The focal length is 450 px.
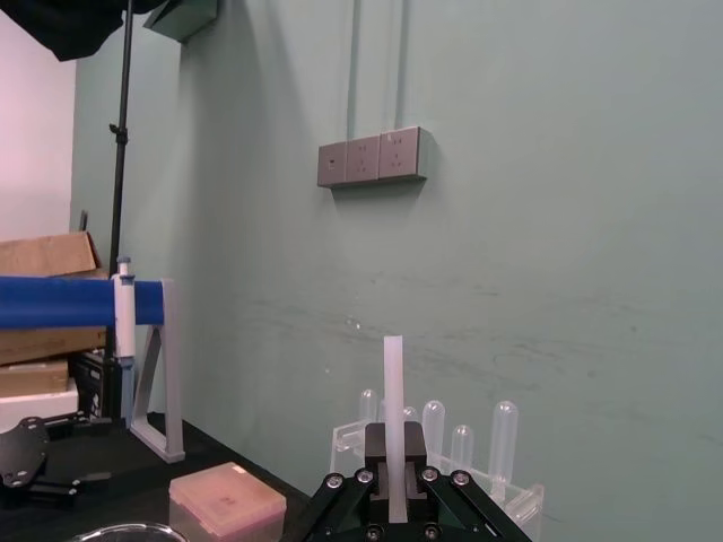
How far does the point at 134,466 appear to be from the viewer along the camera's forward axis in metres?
0.653

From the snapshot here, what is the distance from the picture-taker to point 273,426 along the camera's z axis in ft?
3.676

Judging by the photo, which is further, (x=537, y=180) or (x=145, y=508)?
(x=537, y=180)

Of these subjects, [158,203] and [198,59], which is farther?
[158,203]

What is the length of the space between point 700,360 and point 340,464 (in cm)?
46.7

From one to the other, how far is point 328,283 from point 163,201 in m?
0.943

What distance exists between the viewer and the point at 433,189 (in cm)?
80.9

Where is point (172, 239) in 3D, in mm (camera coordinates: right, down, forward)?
(-678, -134, 1552)

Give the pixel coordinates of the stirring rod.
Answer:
(394,378)

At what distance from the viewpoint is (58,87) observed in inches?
93.26

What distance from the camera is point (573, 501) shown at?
0.632 m

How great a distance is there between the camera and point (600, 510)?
1.992 feet

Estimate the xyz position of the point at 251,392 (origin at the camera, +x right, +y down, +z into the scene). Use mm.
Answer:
(-308, 308, 1196)

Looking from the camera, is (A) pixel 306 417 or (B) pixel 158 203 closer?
(A) pixel 306 417

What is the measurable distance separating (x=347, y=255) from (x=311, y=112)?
14.46 inches

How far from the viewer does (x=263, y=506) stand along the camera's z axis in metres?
0.480

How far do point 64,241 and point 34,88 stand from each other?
3.965ft

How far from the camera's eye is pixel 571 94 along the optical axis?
2.124 feet
